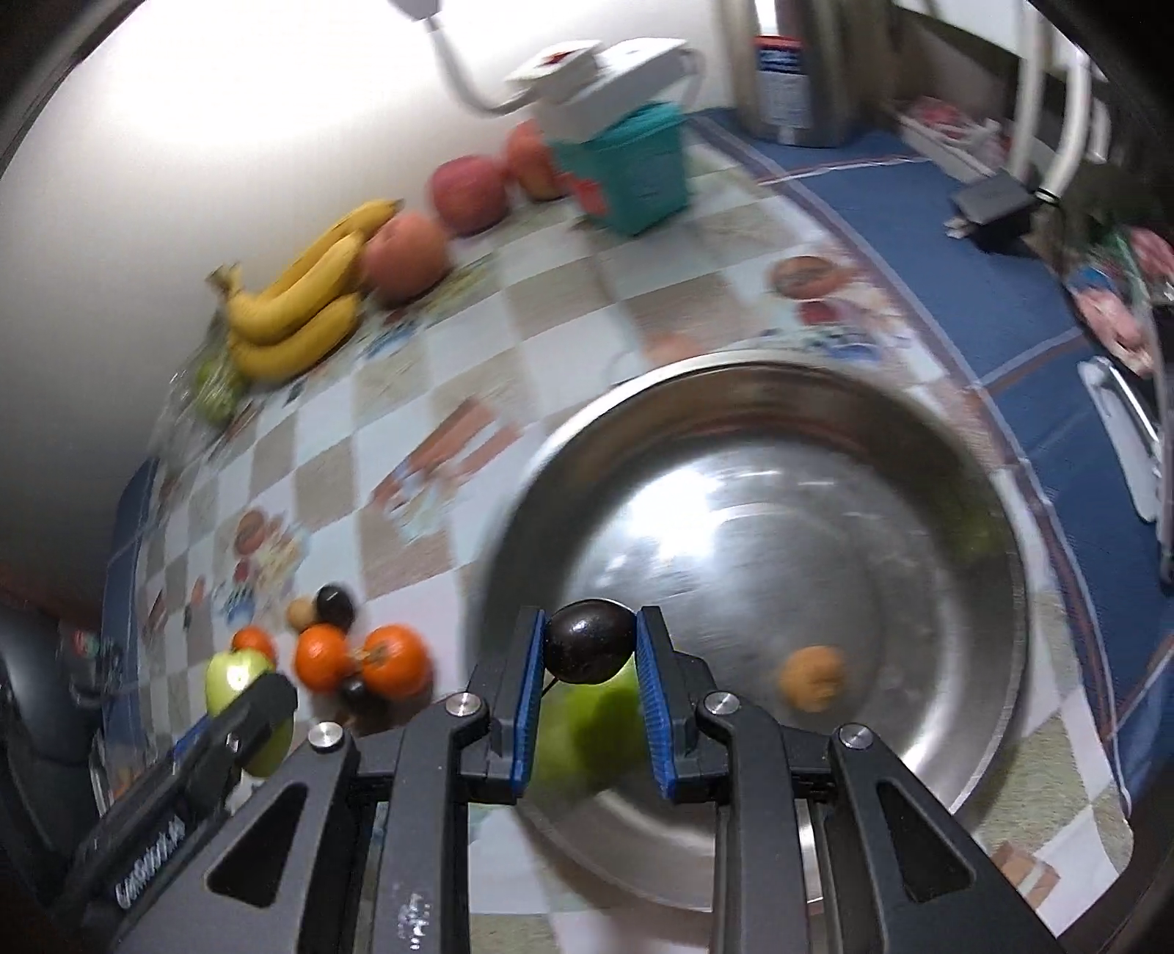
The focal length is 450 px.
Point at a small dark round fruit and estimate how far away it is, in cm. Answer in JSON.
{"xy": [588, 641], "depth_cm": 11.6}
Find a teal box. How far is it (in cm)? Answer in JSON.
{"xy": [625, 173], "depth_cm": 22.7}
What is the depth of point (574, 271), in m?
0.277
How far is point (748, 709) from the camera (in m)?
0.076
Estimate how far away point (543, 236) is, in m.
0.305
